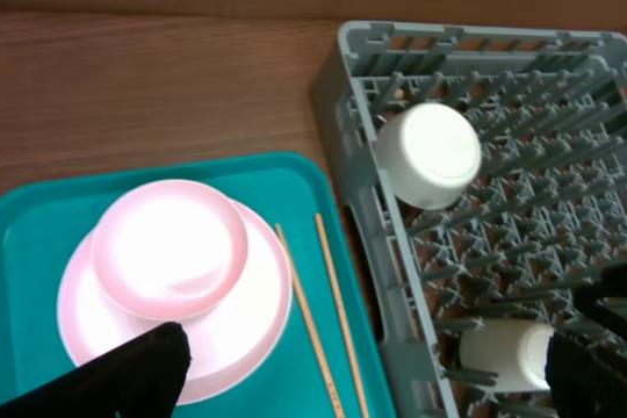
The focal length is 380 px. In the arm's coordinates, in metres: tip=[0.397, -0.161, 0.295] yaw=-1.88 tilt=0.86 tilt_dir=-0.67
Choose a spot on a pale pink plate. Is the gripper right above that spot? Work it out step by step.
Pale pink plate: at (235, 332)
Spot straight below the gripper: (249, 339)
Error right in the picture ≈ -0.013 m
Error up in the picture ≈ 0.005 m
Picture right, in the arm's axes = (cos(yaw), sin(yaw)) = (cos(-1.88), sin(-1.88)) = (-0.304, -0.953)
Picture up, in the arm's axes = (-sin(yaw), cos(yaw)) = (0.953, -0.304)
Move = error right · picture right + error up · picture up = -0.013 · (-0.304, -0.953) + 0.005 · (0.953, -0.304) = (0.009, 0.011) m
New position = tip + move = (0.397, -0.161) + (0.009, 0.011) = (0.406, -0.150) m
Distance to move = √(0.009² + 0.011²) = 0.014 m
Lined up (within 0.02 m)? 0.014 < 0.02, so yes
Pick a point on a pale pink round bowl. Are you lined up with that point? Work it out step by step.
Pale pink round bowl: at (144, 259)
Spot straight below the gripper: (249, 339)
Error right in the picture ≈ -0.099 m
Error up in the picture ≈ 0.068 m
Picture right, in the arm's axes = (cos(yaw), sin(yaw)) = (cos(-1.88), sin(-1.88)) = (-0.304, -0.953)
Picture up, in the arm's axes = (-sin(yaw), cos(yaw)) = (0.953, -0.304)
Move = error right · picture right + error up · picture up = -0.099 · (-0.304, -0.953) + 0.068 · (0.953, -0.304) = (0.095, 0.074) m
New position = tip + move = (0.397, -0.161) + (0.095, 0.074) = (0.492, -0.087) m
Distance to move = √(0.095² + 0.074²) = 0.120 m
Lined up (within 0.02 m)? 0.120 ≥ 0.02, so no
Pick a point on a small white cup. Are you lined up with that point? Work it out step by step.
Small white cup: at (429, 150)
Spot straight below the gripper: (249, 339)
Error right in the picture ≈ 0.146 m
Error up in the picture ≈ 0.181 m
Picture right, in the arm's axes = (cos(yaw), sin(yaw)) = (cos(-1.88), sin(-1.88)) = (-0.304, -0.953)
Picture up, in the arm's axes = (-sin(yaw), cos(yaw)) = (0.953, -0.304)
Move = error right · picture right + error up · picture up = 0.146 · (-0.304, -0.953) + 0.181 · (0.953, -0.304) = (0.128, -0.194) m
New position = tip + move = (0.397, -0.161) + (0.128, -0.194) = (0.525, -0.355) m
Distance to move = √(0.128² + (-0.194)²) = 0.232 m
Lined up (within 0.02 m)? 0.232 ≥ 0.02, so no
